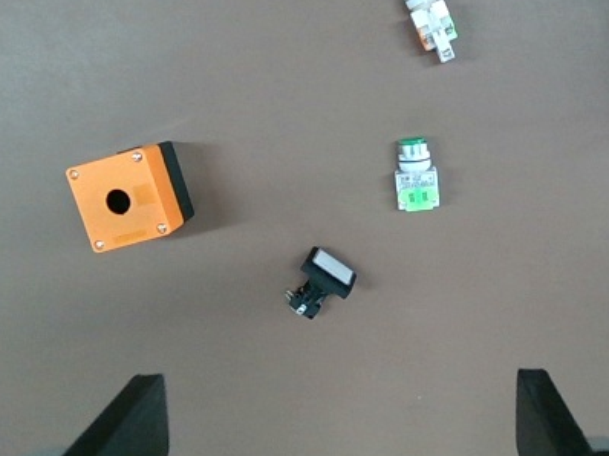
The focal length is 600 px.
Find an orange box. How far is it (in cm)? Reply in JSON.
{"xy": [130, 196], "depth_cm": 49.8}
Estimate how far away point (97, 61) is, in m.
0.542
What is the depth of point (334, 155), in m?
0.553
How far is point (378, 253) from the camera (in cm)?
56.7
